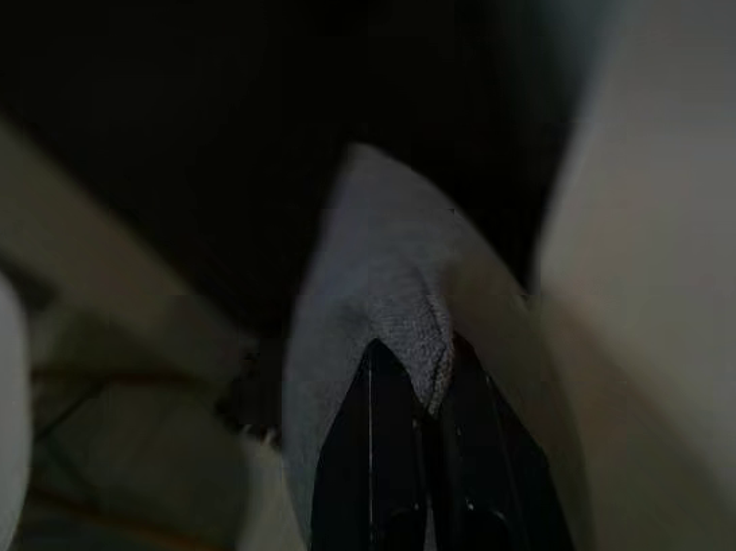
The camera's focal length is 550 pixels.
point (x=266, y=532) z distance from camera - 0.886 m.
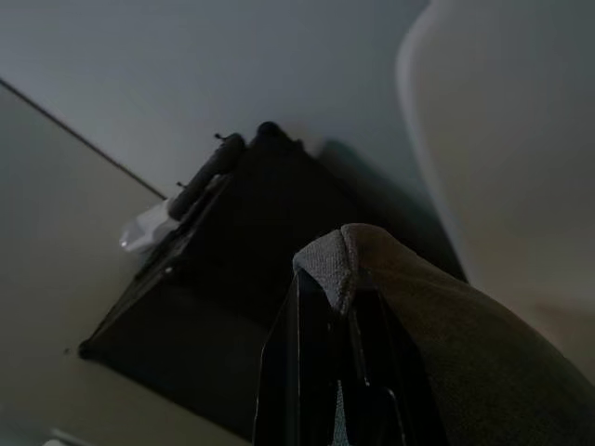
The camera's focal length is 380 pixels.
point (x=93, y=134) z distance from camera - 0.863 m.
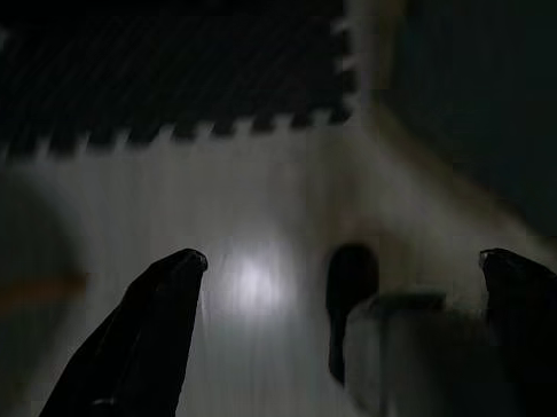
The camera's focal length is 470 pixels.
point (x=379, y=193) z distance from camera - 0.643 m.
